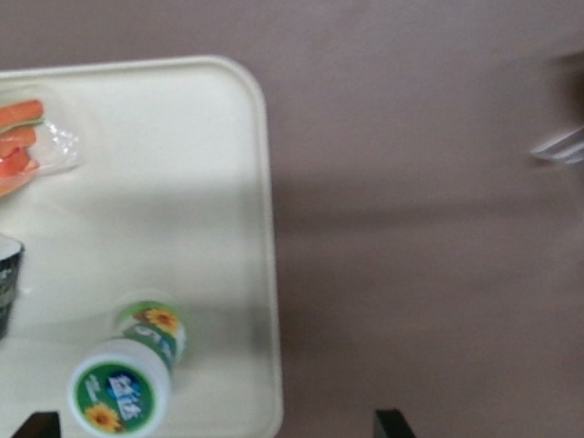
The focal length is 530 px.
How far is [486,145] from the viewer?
1.094 ft

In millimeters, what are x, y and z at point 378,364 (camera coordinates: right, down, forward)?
(59, 99, 363)

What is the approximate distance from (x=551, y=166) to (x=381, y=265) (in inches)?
4.69

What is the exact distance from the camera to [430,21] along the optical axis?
0.318 m

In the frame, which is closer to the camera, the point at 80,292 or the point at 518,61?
the point at 518,61

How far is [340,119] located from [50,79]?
0.179 meters

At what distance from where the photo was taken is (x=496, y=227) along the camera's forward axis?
13.56 inches

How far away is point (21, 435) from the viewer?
11.8 centimetres

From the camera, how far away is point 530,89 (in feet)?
1.072

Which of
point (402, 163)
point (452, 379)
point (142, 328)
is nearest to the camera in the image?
point (142, 328)

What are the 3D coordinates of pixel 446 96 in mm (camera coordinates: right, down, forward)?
(92, -74, 327)

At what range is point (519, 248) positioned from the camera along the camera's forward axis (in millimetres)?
348

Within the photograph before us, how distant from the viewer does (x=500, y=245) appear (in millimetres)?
347

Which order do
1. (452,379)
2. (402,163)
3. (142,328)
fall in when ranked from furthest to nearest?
(452,379) → (402,163) → (142,328)

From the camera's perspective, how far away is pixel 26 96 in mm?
317

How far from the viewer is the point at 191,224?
0.339 m

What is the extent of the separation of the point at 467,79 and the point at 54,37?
0.819ft

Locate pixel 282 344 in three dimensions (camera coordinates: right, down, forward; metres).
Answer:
(-0.007, 0.085, 0.359)

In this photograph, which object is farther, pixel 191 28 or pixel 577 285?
pixel 577 285

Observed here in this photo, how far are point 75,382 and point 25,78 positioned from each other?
0.185 meters

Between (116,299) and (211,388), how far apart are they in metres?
0.090

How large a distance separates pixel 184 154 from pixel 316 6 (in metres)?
0.118

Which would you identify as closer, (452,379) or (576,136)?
(576,136)
